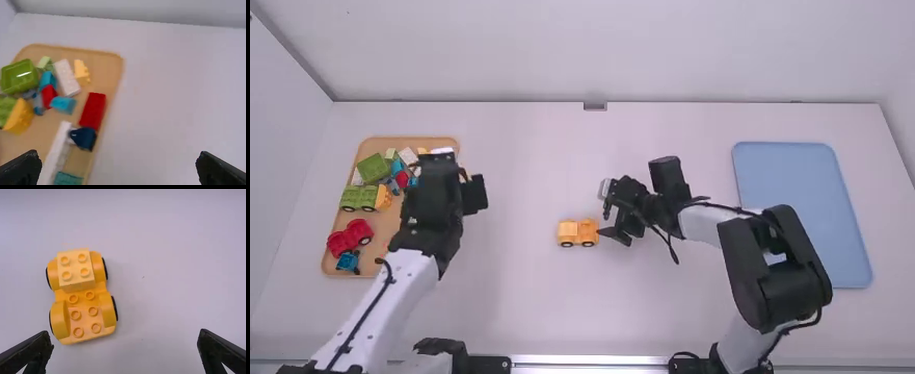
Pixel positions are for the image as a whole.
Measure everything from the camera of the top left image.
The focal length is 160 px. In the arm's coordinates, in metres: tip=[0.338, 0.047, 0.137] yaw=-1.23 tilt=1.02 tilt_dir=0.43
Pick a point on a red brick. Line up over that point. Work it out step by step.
Red brick: pixel (93, 110)
Spot straight below the gripper: (133, 184)
Error right in the image: about -0.061 m
Error up in the image: about 0.112 m
Image right, in the arm's axes = (cos(yaw), sin(yaw)) = (cos(-1.23), sin(-1.23)) = (0.334, -0.942)
Image up, in the arm's axes = (-sin(yaw), cos(yaw)) = (0.942, 0.334)
Move = error right * image right + error up * image up = -0.061 * (0.334, -0.942) + 0.112 * (0.942, 0.334) = (0.085, 0.095) m
Target = tip + move = (0.338, 0.047) + (0.085, 0.095) = (0.423, 0.142) m
Length of the move = sqrt(0.085^2 + 0.095^2) = 0.127 m
Lined up before moving (within 0.02 m)? 0.127 >= 0.02, so no
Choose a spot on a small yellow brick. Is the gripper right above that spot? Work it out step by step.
Small yellow brick: pixel (82, 72)
Spot straight below the gripper: (133, 184)
Error right in the image: about -0.087 m
Error up in the image: about 0.192 m
Image right, in the arm's axes = (cos(yaw), sin(yaw)) = (cos(-1.23), sin(-1.23)) = (0.334, -0.942)
Image up, in the arm's axes = (-sin(yaw), cos(yaw)) = (0.942, 0.334)
Move = error right * image right + error up * image up = -0.087 * (0.334, -0.942) + 0.192 * (0.942, 0.334) = (0.152, 0.146) m
Target = tip + move = (0.338, 0.047) + (0.152, 0.146) = (0.490, 0.193) m
Length of the move = sqrt(0.152^2 + 0.146^2) = 0.211 m
Lined up (within 0.02 m)? 0.211 >= 0.02, so no
